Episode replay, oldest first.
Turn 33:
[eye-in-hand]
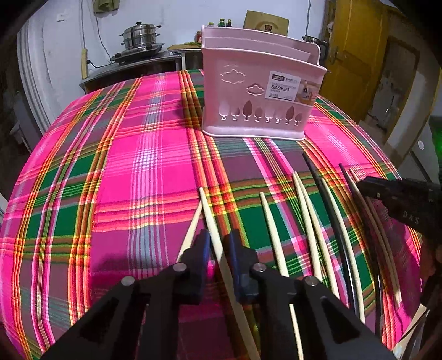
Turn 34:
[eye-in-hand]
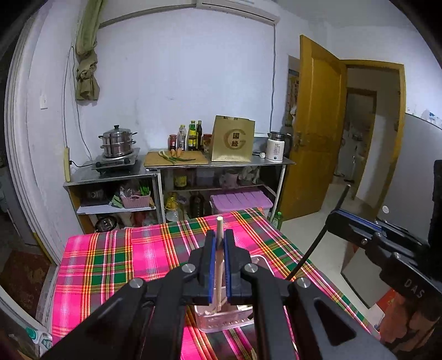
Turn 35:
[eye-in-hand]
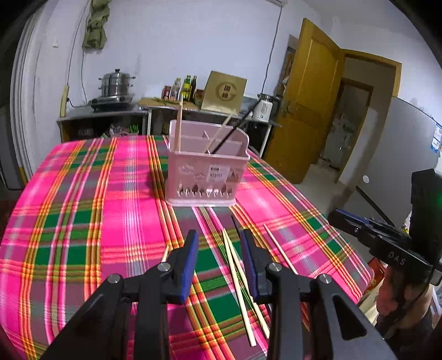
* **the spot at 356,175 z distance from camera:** 2.244m.
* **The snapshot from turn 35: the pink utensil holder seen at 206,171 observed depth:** 0.294m.
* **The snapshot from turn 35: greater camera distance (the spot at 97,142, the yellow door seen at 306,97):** The yellow door seen at 306,97.
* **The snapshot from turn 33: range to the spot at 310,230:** 0.129m.
